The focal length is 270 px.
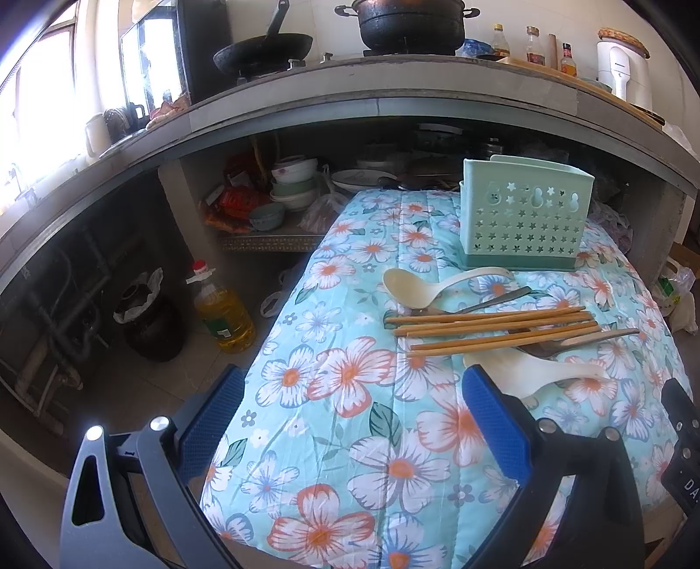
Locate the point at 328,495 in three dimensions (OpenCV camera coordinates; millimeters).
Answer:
(-15, 134, 143)

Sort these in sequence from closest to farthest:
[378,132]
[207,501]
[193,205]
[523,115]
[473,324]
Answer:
1. [207,501]
2. [473,324]
3. [523,115]
4. [193,205]
5. [378,132]

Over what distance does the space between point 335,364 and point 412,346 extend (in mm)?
68

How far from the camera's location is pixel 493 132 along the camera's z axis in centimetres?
68.6

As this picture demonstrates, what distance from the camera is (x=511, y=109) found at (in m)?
0.33

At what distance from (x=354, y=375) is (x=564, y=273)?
0.981 feet

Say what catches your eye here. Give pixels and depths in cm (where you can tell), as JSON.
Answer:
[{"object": "concrete counter", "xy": [351, 101]}, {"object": "oil bottle", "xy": [224, 312], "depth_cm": 78.5}, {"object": "white rice paddle", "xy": [537, 368], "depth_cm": 19.0}, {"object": "shelf", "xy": [281, 244], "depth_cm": 73.5}, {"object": "bin", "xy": [149, 324], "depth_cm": 74.0}, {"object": "cream ladle", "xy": [419, 284], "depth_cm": 29.5}]

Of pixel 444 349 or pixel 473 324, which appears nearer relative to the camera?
pixel 444 349

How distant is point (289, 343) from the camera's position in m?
0.26

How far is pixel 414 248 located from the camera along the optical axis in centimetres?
35.5

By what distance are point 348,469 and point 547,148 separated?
81.5 centimetres

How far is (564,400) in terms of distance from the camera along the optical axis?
16.5 cm

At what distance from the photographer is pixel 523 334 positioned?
0.691 feet

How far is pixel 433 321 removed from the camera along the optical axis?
0.25m

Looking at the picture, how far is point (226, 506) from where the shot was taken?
0.450 ft

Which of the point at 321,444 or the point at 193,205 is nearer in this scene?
the point at 321,444

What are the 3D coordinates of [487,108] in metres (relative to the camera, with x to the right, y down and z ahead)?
(0.243, -0.331, 0.345)

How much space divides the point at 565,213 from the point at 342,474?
364mm
